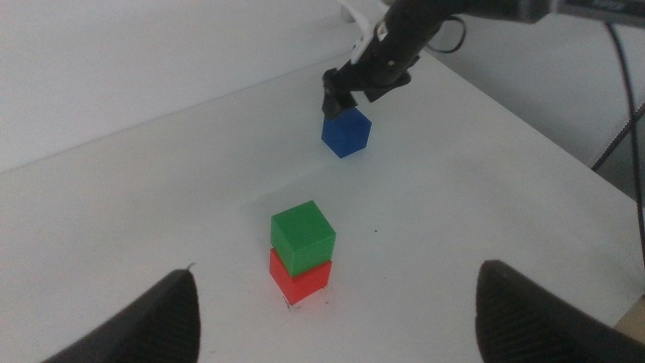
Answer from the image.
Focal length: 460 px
Query: how much further forward from fingertips to the green cube at (x=303, y=235)
Reply in plain English.
Result: To be level with the green cube at (x=303, y=235), the gripper must still advance 0.300 m.
Query: teleop check: sideways distance from claw to the green cube at (x=303, y=235)? Reply in plain English.
Result: For the fingers to line up with the green cube at (x=303, y=235), the hand should shift 0.022 m left.
